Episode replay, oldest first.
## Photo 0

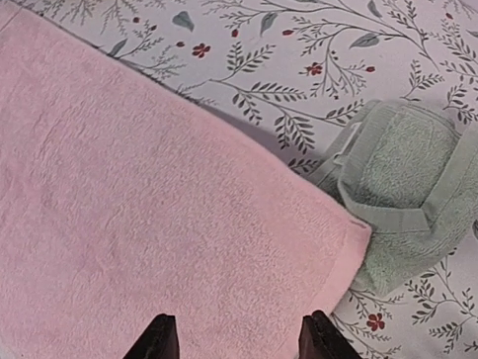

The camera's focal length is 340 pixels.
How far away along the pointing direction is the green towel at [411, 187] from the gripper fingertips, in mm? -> 107 mm
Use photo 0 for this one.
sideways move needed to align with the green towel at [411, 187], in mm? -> Right: 114 mm
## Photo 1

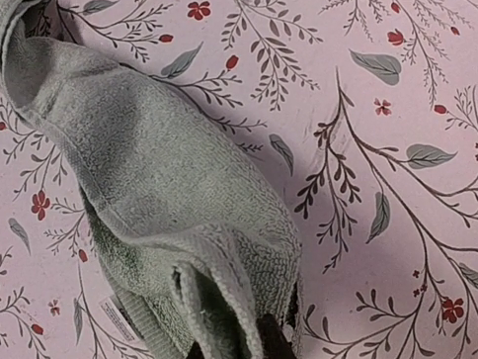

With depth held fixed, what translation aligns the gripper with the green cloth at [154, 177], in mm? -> Left: 39 mm, then up: 10 mm
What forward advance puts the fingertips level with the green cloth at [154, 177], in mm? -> 76 mm
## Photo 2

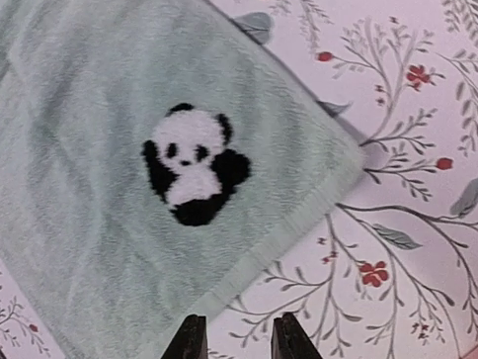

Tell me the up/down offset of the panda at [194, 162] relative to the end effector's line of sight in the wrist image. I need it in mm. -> Up: 5 mm
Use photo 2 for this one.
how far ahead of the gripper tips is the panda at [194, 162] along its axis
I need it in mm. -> 103 mm
